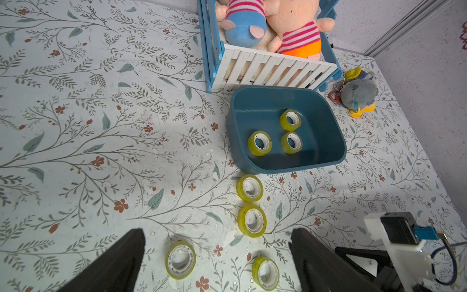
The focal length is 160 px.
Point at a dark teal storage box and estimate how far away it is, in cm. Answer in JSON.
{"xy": [258, 104], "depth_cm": 37.6}
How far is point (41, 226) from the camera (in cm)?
21.4
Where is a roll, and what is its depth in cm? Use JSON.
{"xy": [260, 135], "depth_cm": 35.5}
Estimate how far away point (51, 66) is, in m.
0.29
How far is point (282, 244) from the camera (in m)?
0.30
